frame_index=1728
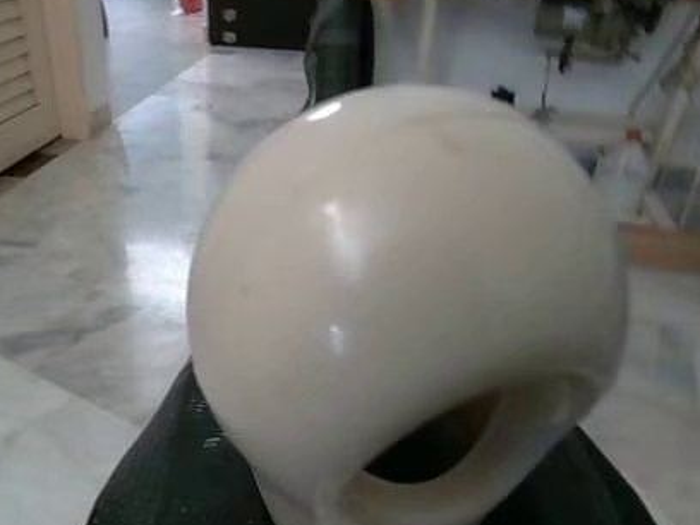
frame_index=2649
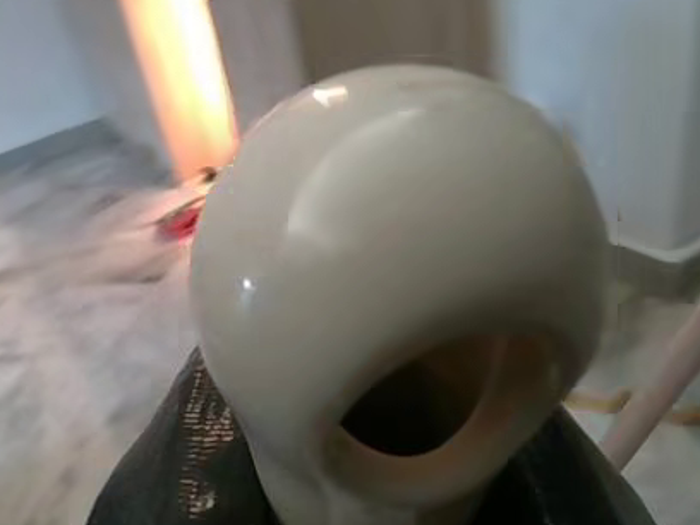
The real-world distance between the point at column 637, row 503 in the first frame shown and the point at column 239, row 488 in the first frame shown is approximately 4 cm.
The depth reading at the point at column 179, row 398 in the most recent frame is 7 cm.
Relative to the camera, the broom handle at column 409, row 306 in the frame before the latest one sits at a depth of 5 cm.
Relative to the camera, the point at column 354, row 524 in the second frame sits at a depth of 6 cm.
